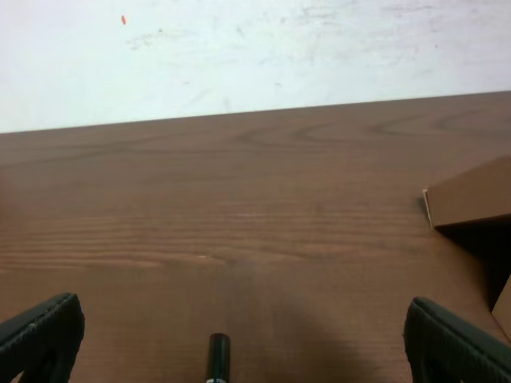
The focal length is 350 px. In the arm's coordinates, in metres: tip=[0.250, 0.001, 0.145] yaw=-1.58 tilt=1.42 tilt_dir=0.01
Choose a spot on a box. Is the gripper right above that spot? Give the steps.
Box: at (489, 195)
Going straight down, the gripper lands: below the image
Gap right in the image ~ 0.168 m
Gap up in the image ~ 0.140 m
Image right, in the arm's axes = (cos(yaw), sin(yaw)) = (cos(-1.58), sin(-1.58)) = (-0.009, -1.000)
Image up, in the arm's axes = (-sin(yaw), cos(yaw)) = (1.000, -0.009)
Move = gap right * image right + gap up * image up = 0.168 * (-0.009, -1.000) + 0.140 * (1.000, -0.009) = (0.138, -0.169) m
Target = tip + move = (0.250, 0.001) + (0.138, -0.169) = (0.388, -0.168) m
Length of the move = sqrt(0.138**2 + (-0.169)**2) = 0.218 m
Lined up (within 0.02 m)? 0.218 >= 0.02, so no
